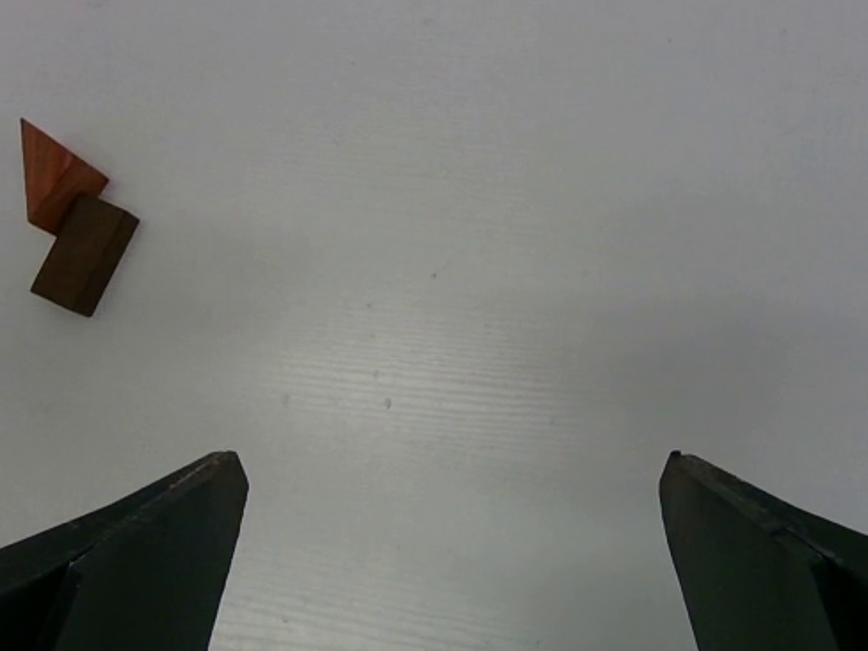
**Question:** Edge to edge, how wide is the block seen at (88,249)? (Unit: meters) Just the number.
**Answer:** 0.032

**Question:** I'd like the real length of the block seen at (88,249), please. (Unit: meters) Just the number.
**Answer:** 0.058

**Question:** depth of the block seen at (88,249)
(Unit: meters) Just the number.
**Answer:** 0.362

